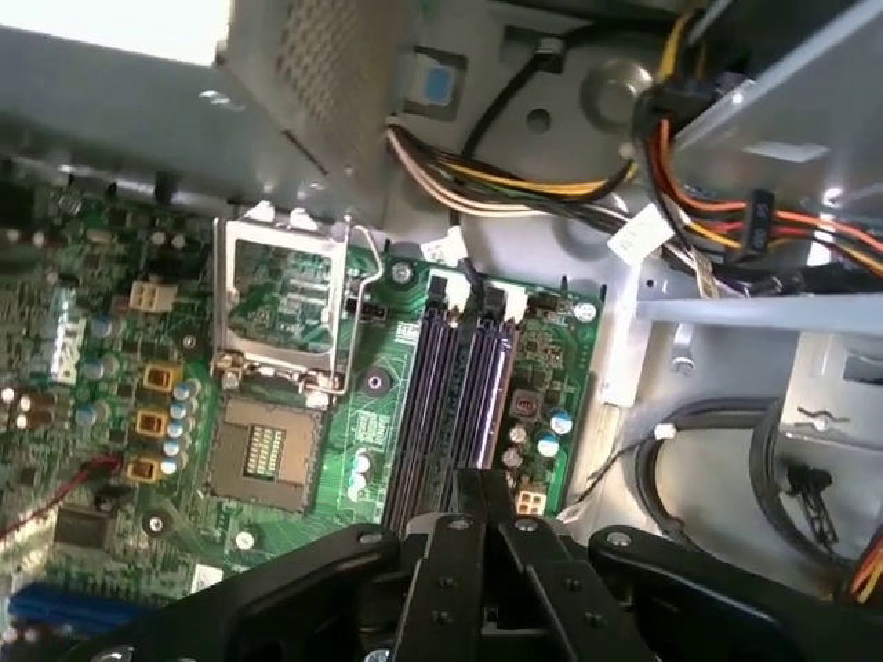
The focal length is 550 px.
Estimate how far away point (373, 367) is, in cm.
21.1
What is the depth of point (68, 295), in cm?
21.2
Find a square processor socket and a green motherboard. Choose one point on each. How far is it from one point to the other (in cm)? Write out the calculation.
Square processor socket: at (265, 455), depth ≈ 21.4 cm
Green motherboard: at (167, 465), depth ≈ 20.7 cm
Difference in the image plane ≈ 3.6 cm
Depth difference = 21.4 - 20.7 = 0.7 cm
Total distance = √(difference in the image plane² + depth difference²) = √(3.6² + 0.7²) = 3.7 cm
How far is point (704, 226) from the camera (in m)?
0.182
